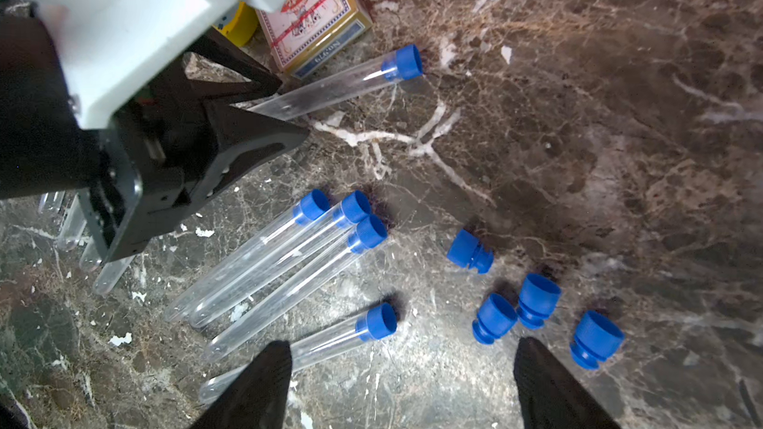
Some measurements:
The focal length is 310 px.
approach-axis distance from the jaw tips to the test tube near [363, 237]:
7.4 centimetres
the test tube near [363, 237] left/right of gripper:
left
